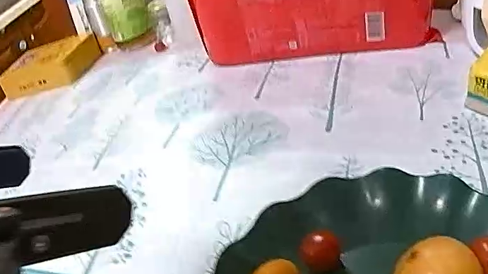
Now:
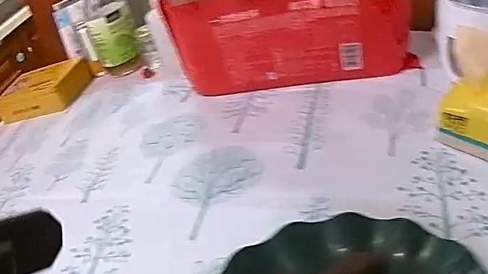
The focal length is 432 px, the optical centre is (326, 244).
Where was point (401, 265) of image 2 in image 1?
[446, 219]
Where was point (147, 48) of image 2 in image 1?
[159, 22]
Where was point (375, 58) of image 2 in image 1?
[398, 29]
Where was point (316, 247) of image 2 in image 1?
[354, 202]
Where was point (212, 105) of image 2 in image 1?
[230, 74]
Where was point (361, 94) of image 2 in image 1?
[384, 64]
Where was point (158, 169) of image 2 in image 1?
[175, 134]
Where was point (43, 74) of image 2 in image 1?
[51, 49]
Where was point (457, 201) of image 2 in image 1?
out of view
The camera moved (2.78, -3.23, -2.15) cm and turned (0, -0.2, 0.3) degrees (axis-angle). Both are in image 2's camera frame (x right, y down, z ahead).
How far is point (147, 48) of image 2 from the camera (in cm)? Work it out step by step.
Match in image 1: (159, 22)
Lens distortion: too large to triangulate
Depth ≈ 59.9 cm
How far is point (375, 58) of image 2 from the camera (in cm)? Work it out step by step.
Match in image 1: (398, 29)
Lens distortion: too large to triangulate
Depth ≈ 48.8 cm
